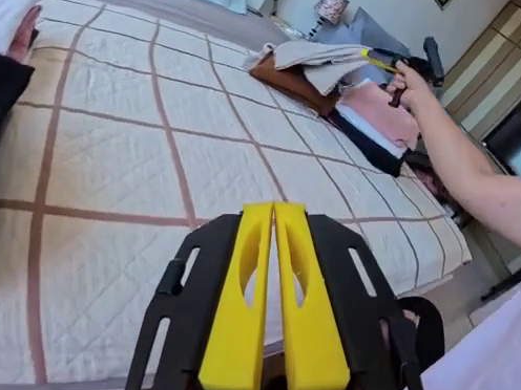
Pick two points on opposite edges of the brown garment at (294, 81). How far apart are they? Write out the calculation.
Actual size: about 30.0 cm
Edge pixels: (259, 62), (336, 105)
Size in the image = sqrt((336 - 259)^2 + (105 - 62)^2) = 88 px
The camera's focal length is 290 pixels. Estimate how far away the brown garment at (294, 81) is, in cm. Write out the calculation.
Distance from the camera = focal length * actual size / size in the image = 290 * 30.0 / 88 = 98.9 cm
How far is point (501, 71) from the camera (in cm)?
304.0
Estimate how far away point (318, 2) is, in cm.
233.7
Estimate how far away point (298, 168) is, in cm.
64.7
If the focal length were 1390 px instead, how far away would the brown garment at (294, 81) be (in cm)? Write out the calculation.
Distance from the camera = focal length * actual size / size in the image = 1390 * 30.0 / 88 = 473.9 cm
